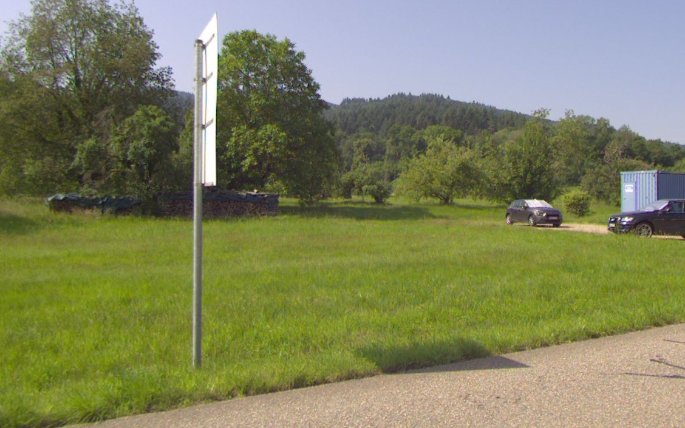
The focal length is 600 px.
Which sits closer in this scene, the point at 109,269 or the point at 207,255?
the point at 109,269

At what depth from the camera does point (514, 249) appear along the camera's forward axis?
16105mm

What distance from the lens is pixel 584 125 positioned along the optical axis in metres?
57.9

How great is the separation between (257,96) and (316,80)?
7.93 m

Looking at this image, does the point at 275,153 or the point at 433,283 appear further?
the point at 275,153

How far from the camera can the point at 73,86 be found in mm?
42490

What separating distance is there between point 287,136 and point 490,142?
2161 cm

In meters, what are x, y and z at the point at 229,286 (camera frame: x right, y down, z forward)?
(-1.93, 1.20, 10.38)

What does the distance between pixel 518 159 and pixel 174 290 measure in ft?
164

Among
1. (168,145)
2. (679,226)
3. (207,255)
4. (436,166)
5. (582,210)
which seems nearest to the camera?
(207,255)

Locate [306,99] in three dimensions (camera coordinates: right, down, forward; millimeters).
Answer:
(-2612, -8218, 44325)

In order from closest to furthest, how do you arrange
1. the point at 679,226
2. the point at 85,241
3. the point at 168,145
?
the point at 85,241
the point at 679,226
the point at 168,145

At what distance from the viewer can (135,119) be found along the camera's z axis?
34477mm

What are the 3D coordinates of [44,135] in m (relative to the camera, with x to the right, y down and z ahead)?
(-22.36, -5.68, 45.42)

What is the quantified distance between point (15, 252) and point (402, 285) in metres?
10.8

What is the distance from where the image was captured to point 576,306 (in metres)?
9.99

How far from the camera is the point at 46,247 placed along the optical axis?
17534 mm

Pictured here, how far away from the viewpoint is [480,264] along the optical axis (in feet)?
44.7

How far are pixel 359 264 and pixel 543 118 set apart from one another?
50.4 meters

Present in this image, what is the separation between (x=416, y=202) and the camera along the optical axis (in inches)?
1792

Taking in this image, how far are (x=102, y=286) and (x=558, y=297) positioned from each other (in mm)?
7726

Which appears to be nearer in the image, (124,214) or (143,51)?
(124,214)

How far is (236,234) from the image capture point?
70.7 feet
